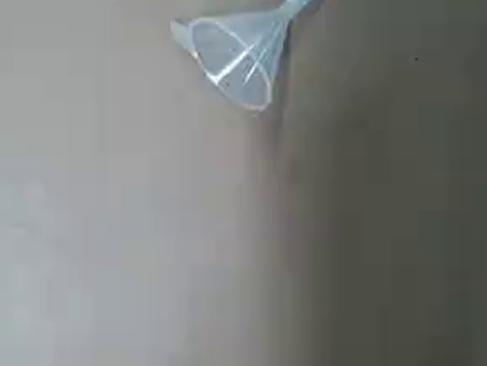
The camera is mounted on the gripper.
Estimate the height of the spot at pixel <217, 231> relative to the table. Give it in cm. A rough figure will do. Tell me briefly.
The spot at pixel <217, 231> is 0 cm above the table.

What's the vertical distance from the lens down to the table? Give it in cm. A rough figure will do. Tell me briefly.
The camera is 58 cm above the table.

